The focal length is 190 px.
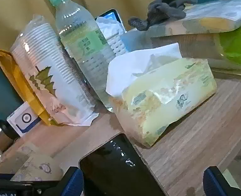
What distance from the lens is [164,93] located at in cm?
21.0

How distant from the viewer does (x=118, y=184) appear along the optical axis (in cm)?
17.7

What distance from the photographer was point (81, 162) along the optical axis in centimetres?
24.6

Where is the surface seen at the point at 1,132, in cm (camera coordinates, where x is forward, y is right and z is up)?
(52.2, -37.7, -9.7)

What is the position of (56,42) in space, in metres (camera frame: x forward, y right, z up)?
(0.355, -0.126, 0.108)

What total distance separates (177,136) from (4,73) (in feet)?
1.961

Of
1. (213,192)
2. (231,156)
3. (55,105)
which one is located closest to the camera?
(213,192)

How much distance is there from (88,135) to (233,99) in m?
0.237

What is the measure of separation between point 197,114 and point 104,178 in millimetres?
130

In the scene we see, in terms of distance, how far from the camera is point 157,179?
0.526 feet

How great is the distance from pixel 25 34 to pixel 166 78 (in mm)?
288

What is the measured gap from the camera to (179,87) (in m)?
0.211

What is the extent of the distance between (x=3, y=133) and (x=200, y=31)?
59.1cm

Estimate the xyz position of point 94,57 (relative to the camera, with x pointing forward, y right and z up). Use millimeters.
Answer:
(306, -42, 65)

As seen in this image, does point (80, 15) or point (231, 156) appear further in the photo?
point (80, 15)

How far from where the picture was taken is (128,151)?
21.4 centimetres

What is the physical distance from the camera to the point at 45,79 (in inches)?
14.11

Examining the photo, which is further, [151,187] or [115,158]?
[115,158]

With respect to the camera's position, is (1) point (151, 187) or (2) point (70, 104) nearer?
(1) point (151, 187)

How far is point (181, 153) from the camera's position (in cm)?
18.3

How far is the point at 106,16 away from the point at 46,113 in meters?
0.313

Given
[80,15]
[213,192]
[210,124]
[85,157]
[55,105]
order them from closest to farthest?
[213,192] → [210,124] → [85,157] → [80,15] → [55,105]

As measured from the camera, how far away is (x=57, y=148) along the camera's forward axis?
0.354 m
